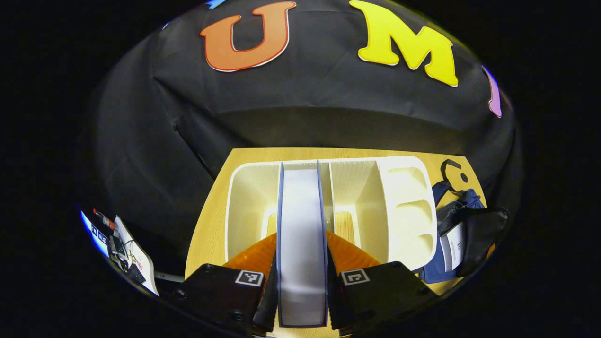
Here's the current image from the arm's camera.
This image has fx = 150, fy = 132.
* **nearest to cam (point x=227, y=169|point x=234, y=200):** point x=234, y=200
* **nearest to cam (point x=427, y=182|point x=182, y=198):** point x=427, y=182
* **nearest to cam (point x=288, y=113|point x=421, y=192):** point x=421, y=192
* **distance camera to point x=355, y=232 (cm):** 31.5
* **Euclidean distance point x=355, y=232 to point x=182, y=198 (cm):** 78.4
